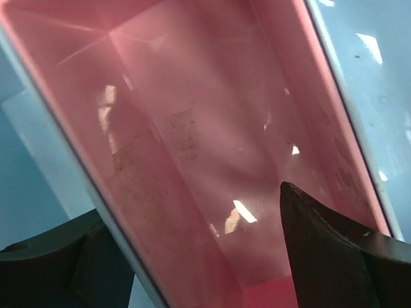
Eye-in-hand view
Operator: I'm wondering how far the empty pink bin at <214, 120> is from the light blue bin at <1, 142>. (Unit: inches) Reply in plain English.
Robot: Straight-line distance, the light blue bin at <1, 142> to the empty pink bin at <214, 120>: 4.2 inches.
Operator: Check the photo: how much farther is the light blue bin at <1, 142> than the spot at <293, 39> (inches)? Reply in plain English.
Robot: Relative to the camera, the light blue bin at <1, 142> is deeper than the spot at <293, 39> by 2.4 inches.
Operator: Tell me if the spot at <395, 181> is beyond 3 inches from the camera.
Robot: Yep.
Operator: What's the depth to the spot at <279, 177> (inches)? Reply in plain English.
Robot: The photo places the spot at <279, 177> at a depth of 6.3 inches.
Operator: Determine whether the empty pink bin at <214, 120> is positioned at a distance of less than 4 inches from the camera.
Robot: Nope.
